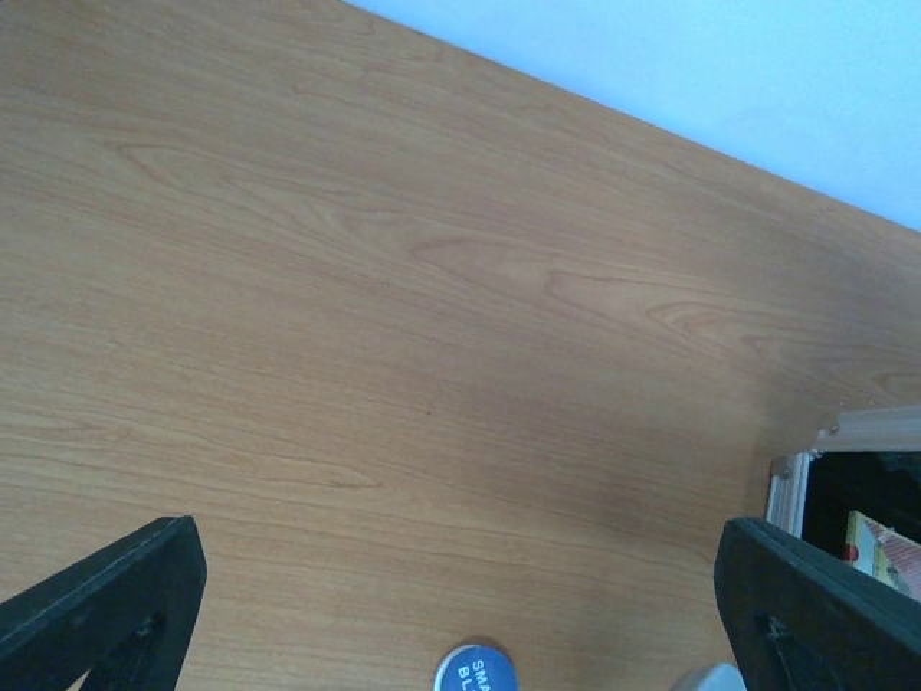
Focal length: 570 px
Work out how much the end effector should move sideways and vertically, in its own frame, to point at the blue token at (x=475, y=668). 10 mm right / 235 mm down
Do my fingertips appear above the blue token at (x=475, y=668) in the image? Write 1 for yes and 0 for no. 1
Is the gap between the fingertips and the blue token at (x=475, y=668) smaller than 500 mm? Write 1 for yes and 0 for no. 1
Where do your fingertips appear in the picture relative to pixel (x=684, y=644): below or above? above
